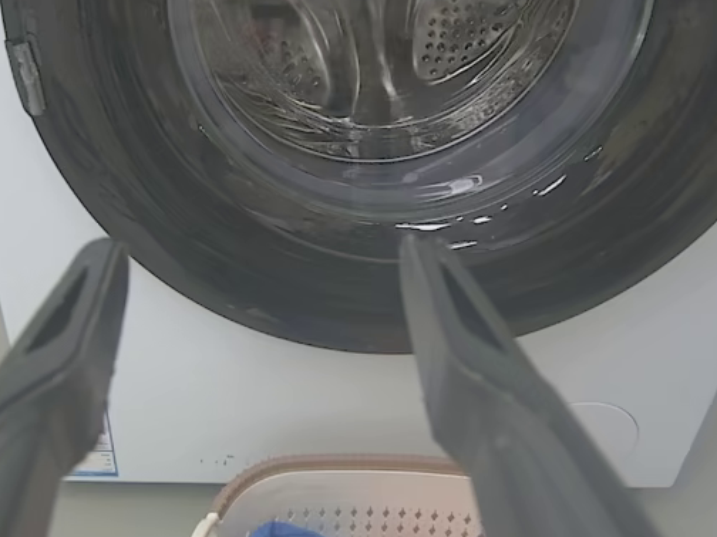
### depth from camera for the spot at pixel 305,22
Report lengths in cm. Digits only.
48.1

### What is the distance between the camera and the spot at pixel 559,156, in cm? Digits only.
51.3

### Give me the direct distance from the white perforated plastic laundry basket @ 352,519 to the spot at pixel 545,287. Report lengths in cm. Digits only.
24.7

